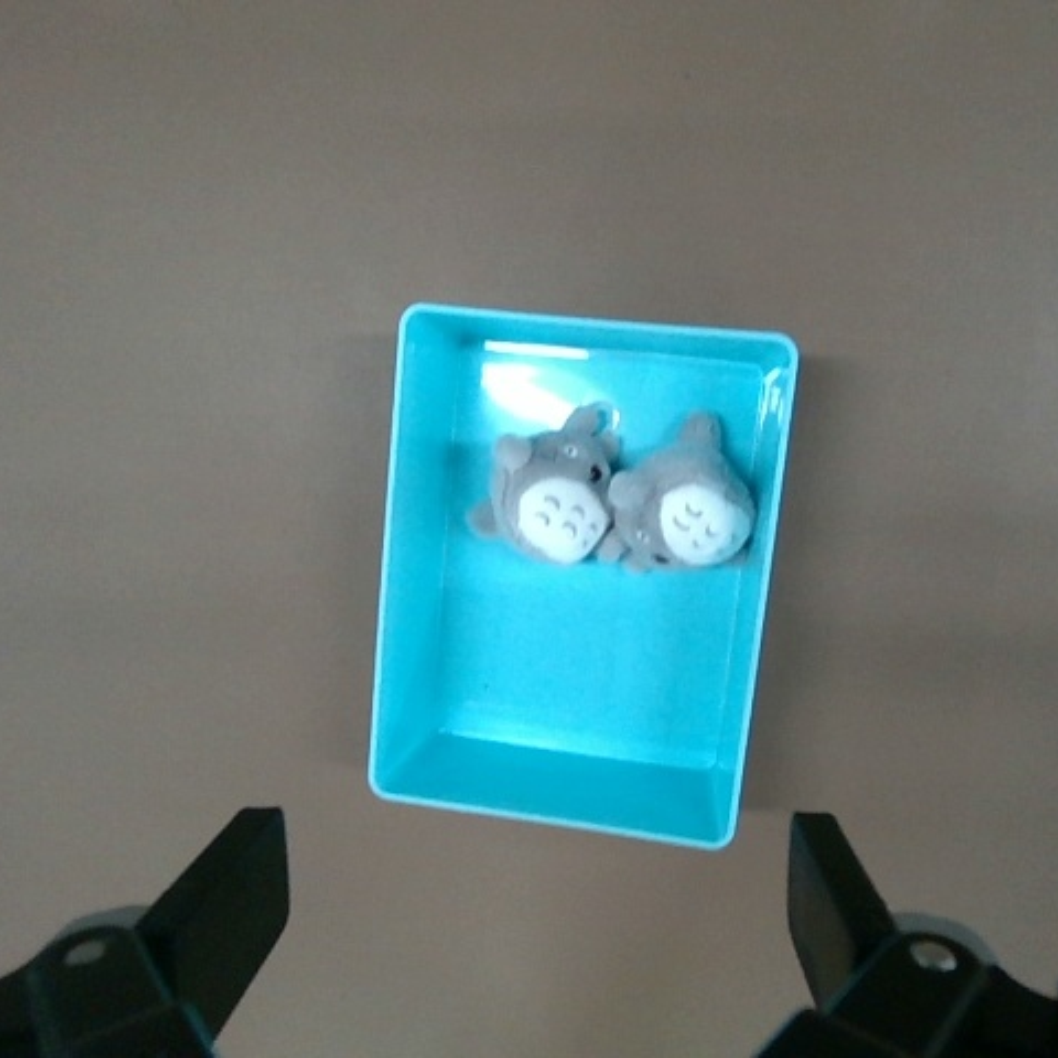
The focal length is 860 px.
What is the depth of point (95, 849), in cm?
70.8
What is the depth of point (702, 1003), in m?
0.663
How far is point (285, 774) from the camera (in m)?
0.679
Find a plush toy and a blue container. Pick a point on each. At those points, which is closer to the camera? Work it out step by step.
Plush toy: pixel (547, 508), depth: about 55.4 cm
Blue container: pixel (576, 695), depth: about 64.4 cm
Depths: 55.4 < 64.4
Closer: plush toy
